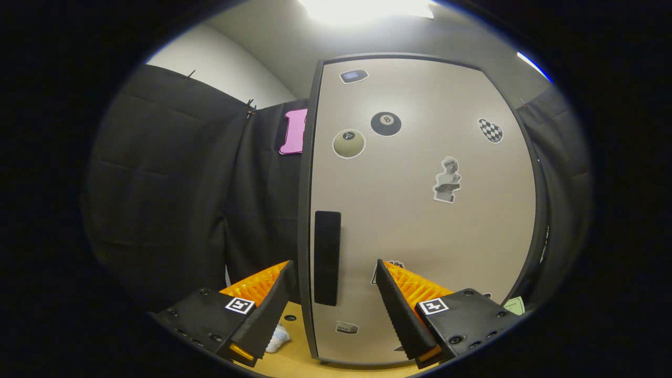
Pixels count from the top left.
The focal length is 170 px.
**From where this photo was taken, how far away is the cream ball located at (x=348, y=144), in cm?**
I'd estimate 22.4 centimeters.

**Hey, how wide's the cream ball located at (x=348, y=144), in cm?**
Somewhere near 4.6 centimeters.

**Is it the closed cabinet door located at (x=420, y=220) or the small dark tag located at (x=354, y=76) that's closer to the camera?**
The closed cabinet door is closest.

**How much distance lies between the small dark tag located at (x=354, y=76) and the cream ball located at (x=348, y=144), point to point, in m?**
Approximately 0.166 meters.

